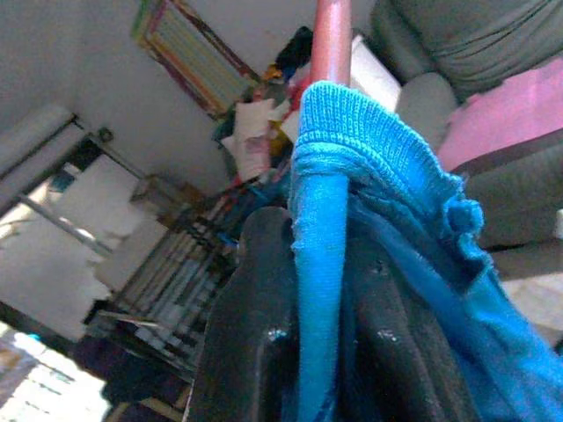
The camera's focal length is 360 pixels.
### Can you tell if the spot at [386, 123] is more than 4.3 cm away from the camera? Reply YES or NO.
YES.

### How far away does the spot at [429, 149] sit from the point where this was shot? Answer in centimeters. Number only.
8.5

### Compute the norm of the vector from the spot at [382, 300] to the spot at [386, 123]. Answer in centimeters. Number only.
4.1

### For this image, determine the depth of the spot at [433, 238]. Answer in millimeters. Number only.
88

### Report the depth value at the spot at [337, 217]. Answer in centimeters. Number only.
7.6

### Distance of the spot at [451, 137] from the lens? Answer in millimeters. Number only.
1051

